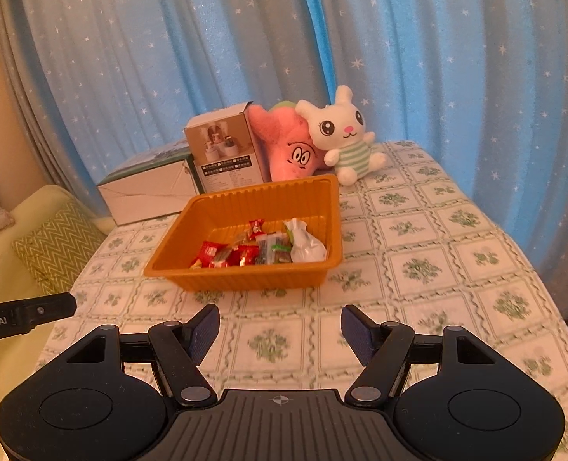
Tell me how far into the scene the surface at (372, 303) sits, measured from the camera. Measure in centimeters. 33.7
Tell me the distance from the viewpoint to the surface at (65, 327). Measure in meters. 0.410
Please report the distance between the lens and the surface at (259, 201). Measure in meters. 0.509
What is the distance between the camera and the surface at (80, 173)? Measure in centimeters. 121.4
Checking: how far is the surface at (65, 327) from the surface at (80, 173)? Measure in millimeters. 1132
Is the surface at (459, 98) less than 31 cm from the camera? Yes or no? no
